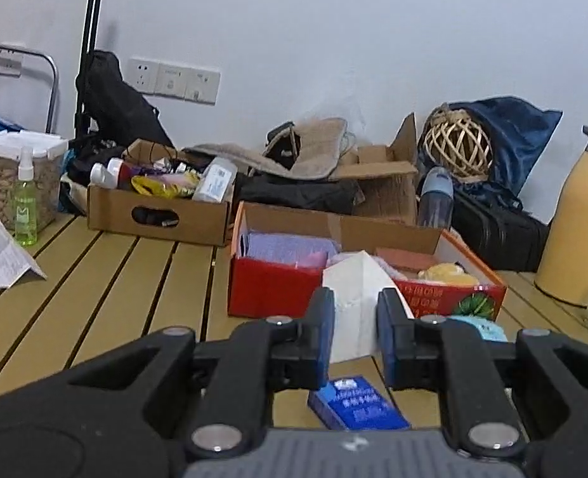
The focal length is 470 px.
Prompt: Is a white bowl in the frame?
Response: No.

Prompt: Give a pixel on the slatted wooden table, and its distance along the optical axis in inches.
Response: <106, 299>, 20 inches

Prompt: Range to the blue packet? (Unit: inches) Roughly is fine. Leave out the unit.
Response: 14

